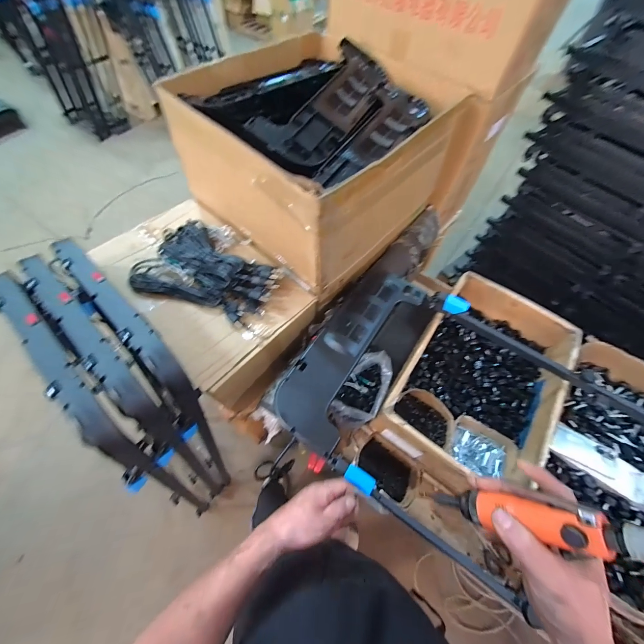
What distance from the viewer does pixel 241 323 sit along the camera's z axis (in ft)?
2.251

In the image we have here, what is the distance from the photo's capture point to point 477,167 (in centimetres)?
103.5

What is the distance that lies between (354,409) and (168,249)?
618 millimetres

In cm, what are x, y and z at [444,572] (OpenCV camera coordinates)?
(46.6, 95.8, 108.9)

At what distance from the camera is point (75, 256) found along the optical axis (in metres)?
0.589

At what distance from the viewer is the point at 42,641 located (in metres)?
1.130

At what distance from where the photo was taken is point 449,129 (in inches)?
28.93

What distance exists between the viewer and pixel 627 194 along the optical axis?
1.137m

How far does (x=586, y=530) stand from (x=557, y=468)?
1.969 feet

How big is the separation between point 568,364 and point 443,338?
12.02 inches

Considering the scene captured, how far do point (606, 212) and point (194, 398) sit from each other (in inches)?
62.98

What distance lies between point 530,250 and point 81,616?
262.2cm

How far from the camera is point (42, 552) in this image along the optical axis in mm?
1210

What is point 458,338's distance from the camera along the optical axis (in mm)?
875

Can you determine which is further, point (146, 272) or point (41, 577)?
point (41, 577)

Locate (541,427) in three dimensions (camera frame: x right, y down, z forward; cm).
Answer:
(53.0, 25.4, 68.9)

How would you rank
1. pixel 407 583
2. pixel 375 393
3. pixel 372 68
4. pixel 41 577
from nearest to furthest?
pixel 375 393 < pixel 372 68 < pixel 407 583 < pixel 41 577

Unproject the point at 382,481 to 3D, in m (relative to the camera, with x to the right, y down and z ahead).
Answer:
(0.156, 0.410, 0.733)

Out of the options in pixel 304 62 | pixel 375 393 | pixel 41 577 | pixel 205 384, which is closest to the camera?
pixel 205 384

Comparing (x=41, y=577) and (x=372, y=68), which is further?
(x=41, y=577)

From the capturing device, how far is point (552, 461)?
0.724 m

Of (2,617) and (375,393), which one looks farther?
(2,617)

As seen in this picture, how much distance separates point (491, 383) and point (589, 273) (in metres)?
0.949
